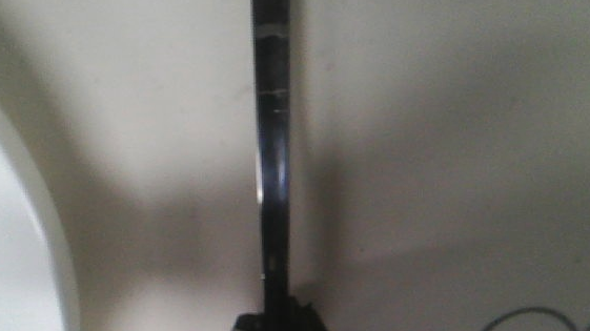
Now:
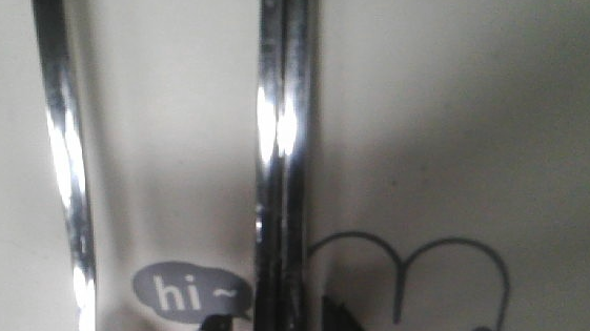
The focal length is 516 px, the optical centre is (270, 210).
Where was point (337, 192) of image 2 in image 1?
[518, 273]
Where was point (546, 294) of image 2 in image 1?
out of view
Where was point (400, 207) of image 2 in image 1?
[580, 284]
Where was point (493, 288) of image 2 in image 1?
out of view
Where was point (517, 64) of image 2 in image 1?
out of view
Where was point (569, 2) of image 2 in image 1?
out of view
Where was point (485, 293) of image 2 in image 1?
out of view
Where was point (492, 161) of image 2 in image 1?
out of view
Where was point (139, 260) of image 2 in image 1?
out of view
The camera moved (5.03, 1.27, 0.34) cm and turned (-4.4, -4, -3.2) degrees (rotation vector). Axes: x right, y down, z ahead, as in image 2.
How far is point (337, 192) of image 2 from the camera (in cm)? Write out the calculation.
In image 1: (518, 273)
Lens distortion: small
Without the rotation = (518, 273) rotated by (4.4, 4, 3.2) degrees = (559, 250)
Shift in x = 559 - 337 = 222 px
Pixels from centre = 559 - 270 = 289 px
Depth = (focal length · move right - pixels from centre · move ahead) / shift = (516 · 5.03 - 289 · 0.34) / 222 = (2595.48 - 98.26) / 222 = 2497.22 / 222 = 11.2 cm
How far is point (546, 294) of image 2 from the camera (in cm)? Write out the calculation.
In image 1: out of view, so can't triangulate
Depth ≈ 11.3 cm
